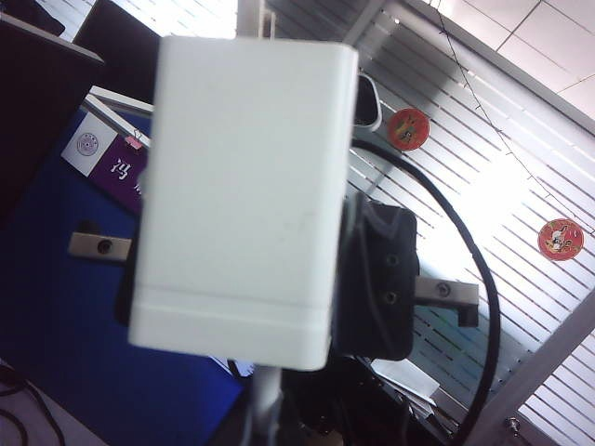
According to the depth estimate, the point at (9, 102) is 36.0 cm from the camera.
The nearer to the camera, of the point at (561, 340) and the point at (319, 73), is the point at (319, 73).
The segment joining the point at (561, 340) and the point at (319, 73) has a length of 201.9 cm.
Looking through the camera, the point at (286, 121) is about 7.4 cm away.
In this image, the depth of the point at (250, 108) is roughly 7.5 cm.
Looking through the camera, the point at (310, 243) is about 7.8 cm away.
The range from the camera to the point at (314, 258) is 7.8 cm.
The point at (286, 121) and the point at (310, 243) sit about 2.2 cm from each other.
